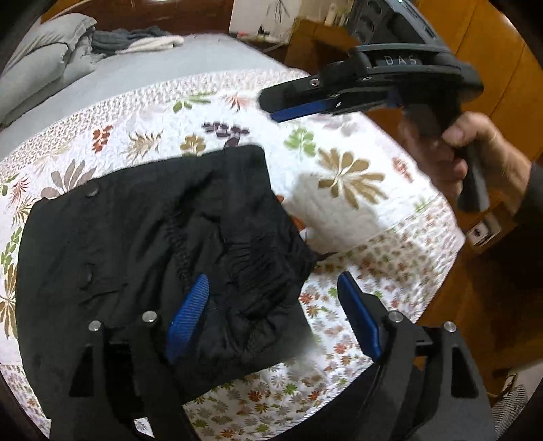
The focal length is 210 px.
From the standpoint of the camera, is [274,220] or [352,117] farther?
[352,117]

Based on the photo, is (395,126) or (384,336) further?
(395,126)

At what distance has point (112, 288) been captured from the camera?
6.13 inches

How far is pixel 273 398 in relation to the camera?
14.7 cm

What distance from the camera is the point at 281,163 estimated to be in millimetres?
312

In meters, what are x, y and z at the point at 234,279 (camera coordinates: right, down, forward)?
(-0.036, 0.054, 0.192)

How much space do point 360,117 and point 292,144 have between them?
320 millimetres

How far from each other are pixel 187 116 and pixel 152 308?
1.183ft

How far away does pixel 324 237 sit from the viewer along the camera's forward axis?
0.256 meters

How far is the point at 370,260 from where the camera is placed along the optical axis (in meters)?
0.251

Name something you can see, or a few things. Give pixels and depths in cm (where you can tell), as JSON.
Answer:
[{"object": "floral quilt", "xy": [339, 210], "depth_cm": 28.4}, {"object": "black pants", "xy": [143, 237], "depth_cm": 18.8}, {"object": "grey pillow", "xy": [37, 75]}]

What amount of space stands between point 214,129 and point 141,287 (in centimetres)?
29.0

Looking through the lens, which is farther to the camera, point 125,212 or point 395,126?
point 395,126

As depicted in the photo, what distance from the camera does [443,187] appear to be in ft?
0.490

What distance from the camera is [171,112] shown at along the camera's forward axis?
364mm

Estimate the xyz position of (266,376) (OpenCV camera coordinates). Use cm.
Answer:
(-0.6, 14.6, 15.9)

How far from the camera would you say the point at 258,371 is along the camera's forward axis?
0.161 meters

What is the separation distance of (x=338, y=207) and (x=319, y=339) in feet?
0.587
